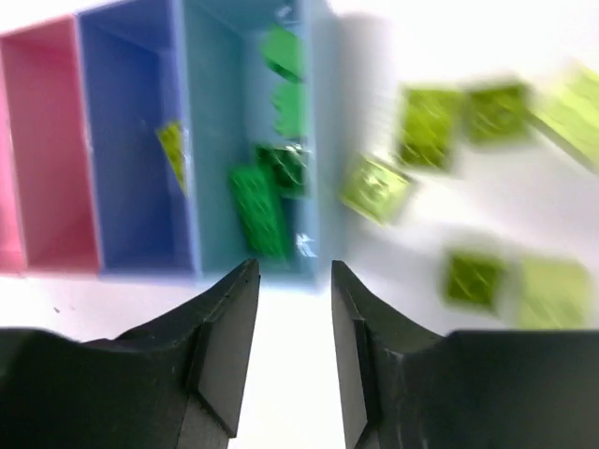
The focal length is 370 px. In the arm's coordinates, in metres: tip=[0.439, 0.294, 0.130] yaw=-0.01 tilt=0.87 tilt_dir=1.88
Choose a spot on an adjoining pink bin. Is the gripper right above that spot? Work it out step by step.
Adjoining pink bin: pixel (42, 84)
Going straight down, the gripper lands at: (327, 254)
Error right in the image: about -0.228 m
Error up in the image: about 0.116 m
Image right, in the arm's axes = (cos(yaw), sin(yaw)) = (cos(-0.01), sin(-0.01)) = (1.000, -0.010)
Image up, in the arm's axes = (-sin(yaw), cos(yaw)) = (0.010, 1.000)
Move = error right * image right + error up * image up = -0.228 * (1.000, -0.010) + 0.116 * (0.010, 1.000) = (-0.227, 0.118) m
Target = tip + move = (0.439, 0.294) + (-0.227, 0.118) = (0.212, 0.412) m
Distance to move = sqrt((-0.227)^2 + 0.118^2) = 0.256 m
Lined up (within 0.02 m)? 0.256 >= 0.02, so no
